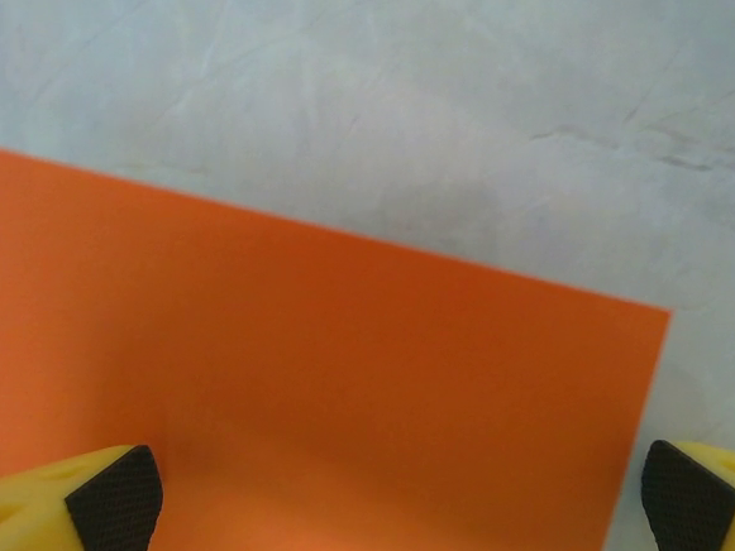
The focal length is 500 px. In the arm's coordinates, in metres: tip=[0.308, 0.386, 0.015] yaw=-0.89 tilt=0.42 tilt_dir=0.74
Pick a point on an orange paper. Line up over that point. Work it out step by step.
Orange paper: pixel (362, 410)
Where the gripper would land: (399, 464)
Gap right in the image ≈ -0.007 m
Gap up in the image ≈ 0.011 m
Image right, in the arm's axes = (cos(yaw), sin(yaw)) = (cos(-0.89), sin(-0.89)) = (0.629, -0.777)
Image up, in the arm's axes = (-sin(yaw), cos(yaw)) = (0.777, 0.629)
Move = gap right × image right + gap up × image up = -0.007 × (0.629, -0.777) + 0.011 × (0.777, 0.629) = (0.004, 0.012) m
New position = tip + move = (0.308, 0.386) + (0.004, 0.012) = (0.312, 0.398) m
Length of the move = √(0.004² + 0.012²) = 0.013 m
Lined up before moving (within 0.02 m)? 0.013 < 0.02, so yes
